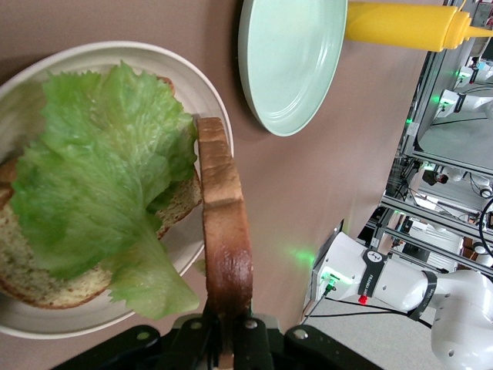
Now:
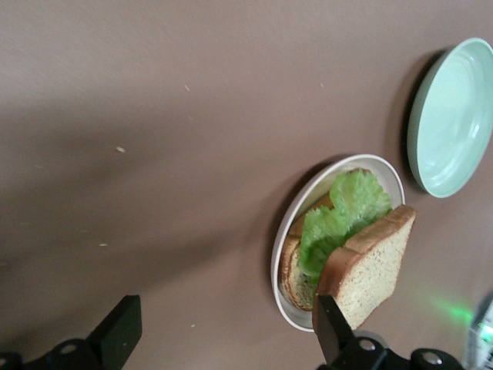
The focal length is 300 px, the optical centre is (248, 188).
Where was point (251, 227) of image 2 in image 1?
out of view
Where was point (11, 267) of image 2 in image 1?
out of view
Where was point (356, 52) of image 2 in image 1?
out of view
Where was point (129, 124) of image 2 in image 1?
out of view
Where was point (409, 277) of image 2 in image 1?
[251, 231]
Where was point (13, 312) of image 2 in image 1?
out of view
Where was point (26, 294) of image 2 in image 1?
out of view
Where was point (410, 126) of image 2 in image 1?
[240, 28]
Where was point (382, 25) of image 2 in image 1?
out of view
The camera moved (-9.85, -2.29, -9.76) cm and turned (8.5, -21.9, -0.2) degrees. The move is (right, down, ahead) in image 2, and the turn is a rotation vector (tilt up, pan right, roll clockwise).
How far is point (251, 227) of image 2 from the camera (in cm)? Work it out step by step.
Same point in image 1: out of view, so can't triangulate
Estimated depth ≈ 27.3 cm
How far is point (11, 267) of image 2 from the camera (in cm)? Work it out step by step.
Same point in image 1: out of view, so can't triangulate
Estimated depth ≈ 18.0 cm
